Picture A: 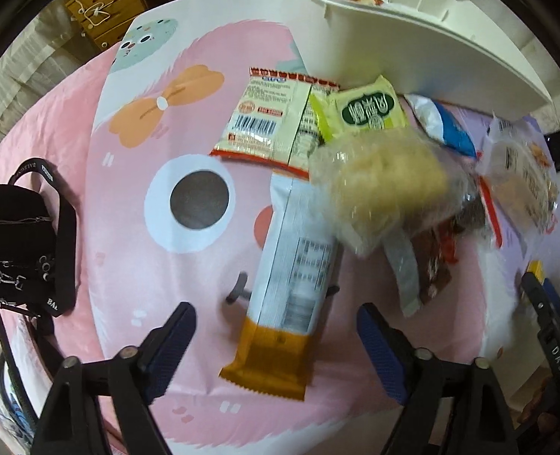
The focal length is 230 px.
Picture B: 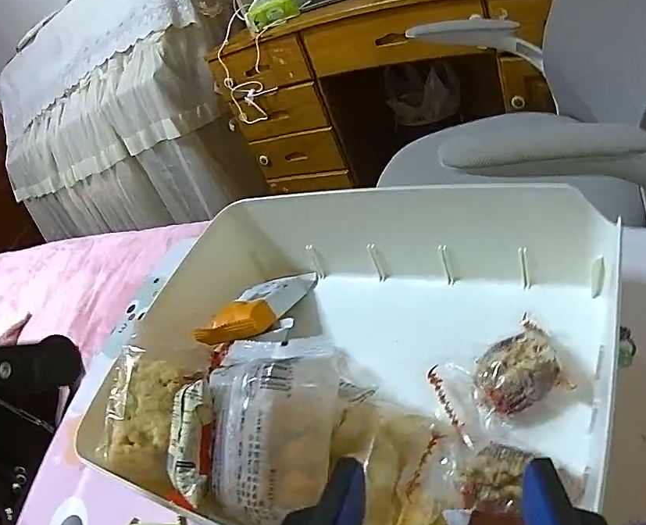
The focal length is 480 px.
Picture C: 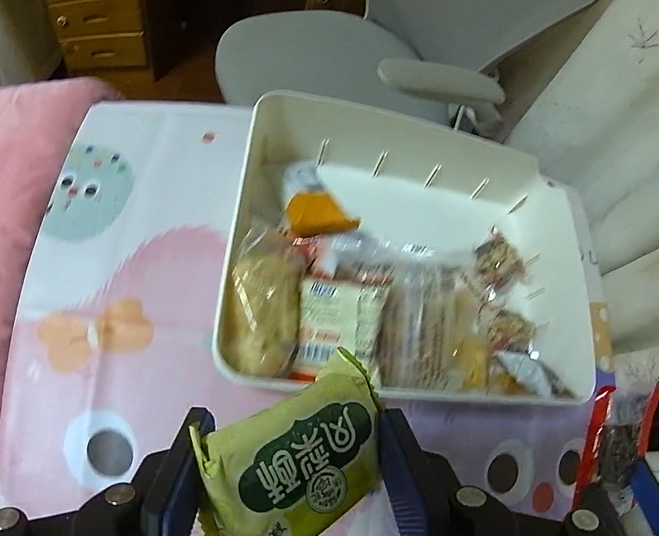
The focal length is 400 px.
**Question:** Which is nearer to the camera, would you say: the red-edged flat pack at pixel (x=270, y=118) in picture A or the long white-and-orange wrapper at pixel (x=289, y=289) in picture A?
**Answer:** For the red-edged flat pack at pixel (x=270, y=118) in picture A versus the long white-and-orange wrapper at pixel (x=289, y=289) in picture A, closer to the camera is the long white-and-orange wrapper.

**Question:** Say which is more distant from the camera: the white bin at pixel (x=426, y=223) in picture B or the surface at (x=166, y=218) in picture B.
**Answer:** Of the white bin at pixel (x=426, y=223) in picture B and the surface at (x=166, y=218) in picture B, the more remote from the camera is the surface at (x=166, y=218) in picture B.

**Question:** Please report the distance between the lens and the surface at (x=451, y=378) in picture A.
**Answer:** The surface at (x=451, y=378) in picture A lies at roughly 53 millimetres from the camera.

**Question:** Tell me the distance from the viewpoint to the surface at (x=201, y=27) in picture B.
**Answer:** In camera coordinates, the surface at (x=201, y=27) in picture B has a depth of 1414 millimetres.

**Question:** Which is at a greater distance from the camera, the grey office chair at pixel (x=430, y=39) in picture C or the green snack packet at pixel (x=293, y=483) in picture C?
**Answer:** Given the grey office chair at pixel (x=430, y=39) in picture C and the green snack packet at pixel (x=293, y=483) in picture C, the farther one from the lens is the grey office chair.

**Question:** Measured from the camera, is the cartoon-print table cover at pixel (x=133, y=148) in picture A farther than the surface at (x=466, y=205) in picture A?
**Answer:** Yes

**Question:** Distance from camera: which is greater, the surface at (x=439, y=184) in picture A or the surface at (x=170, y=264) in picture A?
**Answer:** From the camera's viewpoint, the farther of the surface at (x=439, y=184) in picture A and the surface at (x=170, y=264) in picture A is the surface at (x=170, y=264) in picture A.

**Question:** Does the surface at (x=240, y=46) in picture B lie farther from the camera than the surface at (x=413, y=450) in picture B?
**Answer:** Yes

